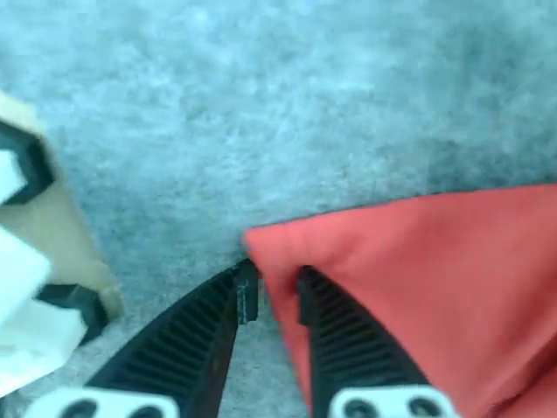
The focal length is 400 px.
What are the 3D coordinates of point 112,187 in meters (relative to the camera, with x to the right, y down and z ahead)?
(-0.058, -0.007, 0.138)

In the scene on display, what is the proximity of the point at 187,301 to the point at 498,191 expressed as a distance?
0.369 ft

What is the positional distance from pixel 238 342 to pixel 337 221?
0.209ft

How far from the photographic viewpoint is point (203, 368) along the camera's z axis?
8.7 cm

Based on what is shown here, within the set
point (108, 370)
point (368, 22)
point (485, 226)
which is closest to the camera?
point (108, 370)

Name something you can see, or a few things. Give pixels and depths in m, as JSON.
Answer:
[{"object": "red shirt", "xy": [419, 289], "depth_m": 0.147}]

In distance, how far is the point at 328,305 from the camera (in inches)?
4.34

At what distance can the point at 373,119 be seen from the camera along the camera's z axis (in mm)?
130

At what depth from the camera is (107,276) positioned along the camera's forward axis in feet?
0.488

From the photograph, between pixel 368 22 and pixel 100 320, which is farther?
pixel 100 320

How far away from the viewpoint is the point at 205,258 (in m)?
0.153

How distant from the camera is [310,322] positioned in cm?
10.8

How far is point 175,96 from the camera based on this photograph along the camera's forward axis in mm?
124

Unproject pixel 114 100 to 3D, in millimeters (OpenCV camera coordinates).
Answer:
(-51, -34, 124)

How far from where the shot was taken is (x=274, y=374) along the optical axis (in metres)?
0.167

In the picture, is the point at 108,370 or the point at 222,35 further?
the point at 222,35

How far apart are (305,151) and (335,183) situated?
16 millimetres

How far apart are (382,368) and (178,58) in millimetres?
101
